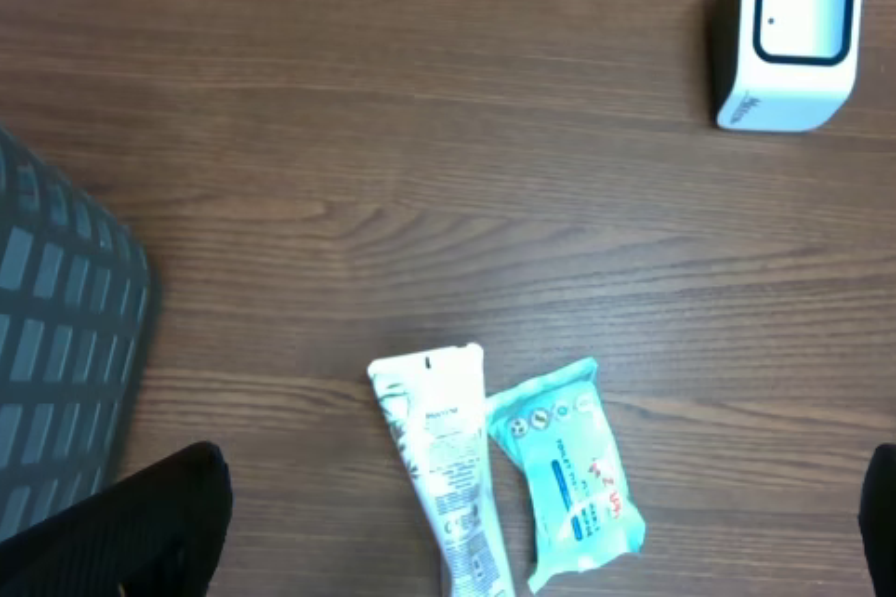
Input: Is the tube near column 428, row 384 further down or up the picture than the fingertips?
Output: up
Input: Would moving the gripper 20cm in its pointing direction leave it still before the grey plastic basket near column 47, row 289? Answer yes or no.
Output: no
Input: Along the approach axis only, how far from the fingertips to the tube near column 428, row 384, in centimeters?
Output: 24.0cm
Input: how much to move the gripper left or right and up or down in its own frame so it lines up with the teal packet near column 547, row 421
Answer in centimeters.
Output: right by 0.7cm, down by 19.0cm
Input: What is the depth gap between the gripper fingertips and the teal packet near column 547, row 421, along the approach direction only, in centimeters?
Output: 23.4cm
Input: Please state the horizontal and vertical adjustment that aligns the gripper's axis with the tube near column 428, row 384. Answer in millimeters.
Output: left by 69mm, down by 165mm
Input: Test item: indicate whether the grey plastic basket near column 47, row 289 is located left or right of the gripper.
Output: left
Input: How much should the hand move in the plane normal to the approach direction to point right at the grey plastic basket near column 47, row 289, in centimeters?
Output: left by 21.8cm, down by 5.5cm
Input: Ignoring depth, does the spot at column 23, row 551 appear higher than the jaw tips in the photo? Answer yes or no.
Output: no
